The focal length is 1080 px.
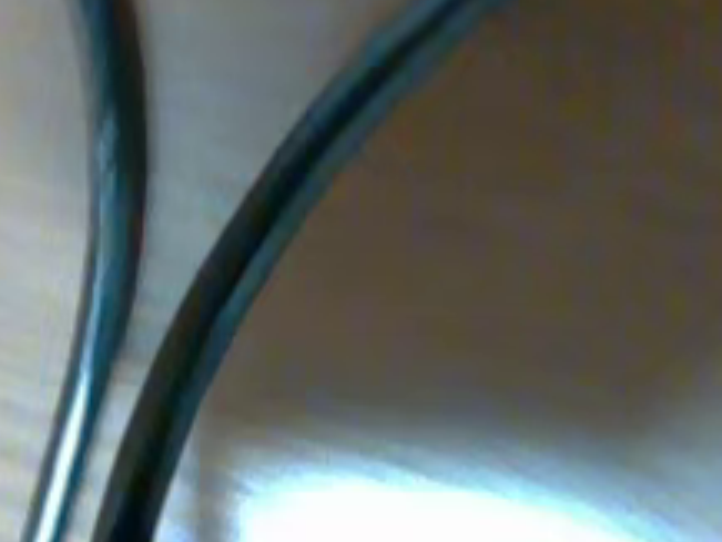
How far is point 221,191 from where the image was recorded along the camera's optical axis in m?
0.101

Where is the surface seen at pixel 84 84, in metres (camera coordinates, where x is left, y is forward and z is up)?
(0.026, 0.099, 0.018)

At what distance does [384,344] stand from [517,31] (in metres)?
0.030

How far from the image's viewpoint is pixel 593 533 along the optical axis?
0.342 ft

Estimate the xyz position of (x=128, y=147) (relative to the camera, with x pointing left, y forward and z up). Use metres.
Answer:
(0.022, 0.100, 0.012)

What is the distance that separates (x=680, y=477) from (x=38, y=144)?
0.065 metres

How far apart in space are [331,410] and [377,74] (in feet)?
0.105

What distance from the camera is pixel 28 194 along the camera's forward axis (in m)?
0.104

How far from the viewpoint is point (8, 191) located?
10.4cm

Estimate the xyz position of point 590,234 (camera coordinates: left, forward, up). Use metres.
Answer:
(-0.018, 0.096, 0.003)

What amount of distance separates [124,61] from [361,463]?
4.4cm

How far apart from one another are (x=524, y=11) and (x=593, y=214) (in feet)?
0.058

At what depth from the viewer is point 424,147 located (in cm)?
9.6

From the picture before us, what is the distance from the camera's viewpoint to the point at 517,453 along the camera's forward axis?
4.06 inches

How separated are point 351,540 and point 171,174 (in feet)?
0.130

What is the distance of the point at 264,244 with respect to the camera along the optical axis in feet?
0.330

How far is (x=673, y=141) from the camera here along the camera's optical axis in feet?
0.306

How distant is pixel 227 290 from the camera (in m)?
0.102
